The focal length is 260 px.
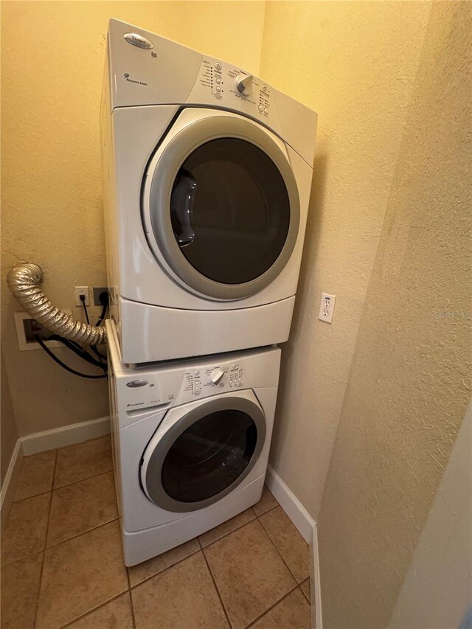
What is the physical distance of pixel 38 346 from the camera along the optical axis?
1.35 m

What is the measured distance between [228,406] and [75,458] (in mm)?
1151

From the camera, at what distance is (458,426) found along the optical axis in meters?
0.44

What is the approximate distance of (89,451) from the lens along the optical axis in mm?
1531

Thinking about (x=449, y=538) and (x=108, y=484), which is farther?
(x=108, y=484)

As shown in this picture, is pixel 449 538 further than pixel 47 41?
No

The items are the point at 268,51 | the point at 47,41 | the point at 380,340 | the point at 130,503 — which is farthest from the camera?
the point at 268,51

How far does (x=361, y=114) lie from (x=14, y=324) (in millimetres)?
1695

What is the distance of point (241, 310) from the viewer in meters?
0.89

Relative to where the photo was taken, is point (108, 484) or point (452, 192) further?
point (108, 484)

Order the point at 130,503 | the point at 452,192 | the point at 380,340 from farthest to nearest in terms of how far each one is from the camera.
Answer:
1. the point at 130,503
2. the point at 380,340
3. the point at 452,192

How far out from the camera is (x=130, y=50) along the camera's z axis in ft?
1.92

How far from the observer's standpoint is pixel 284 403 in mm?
1275

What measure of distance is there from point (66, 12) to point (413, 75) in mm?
1385

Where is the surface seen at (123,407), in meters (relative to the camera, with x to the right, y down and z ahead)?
(-0.33, 0.28, 0.77)

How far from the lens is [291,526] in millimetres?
1216

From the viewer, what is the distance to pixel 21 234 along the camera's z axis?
1.21 metres

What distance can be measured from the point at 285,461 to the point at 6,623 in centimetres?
112

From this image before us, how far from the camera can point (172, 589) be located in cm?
96

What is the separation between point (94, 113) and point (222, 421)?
149cm

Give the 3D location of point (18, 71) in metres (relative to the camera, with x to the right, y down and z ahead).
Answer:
(-0.89, -1.00, 1.07)

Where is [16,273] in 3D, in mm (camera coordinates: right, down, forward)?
(-956, -180, 1133)

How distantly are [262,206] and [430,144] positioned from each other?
425 mm
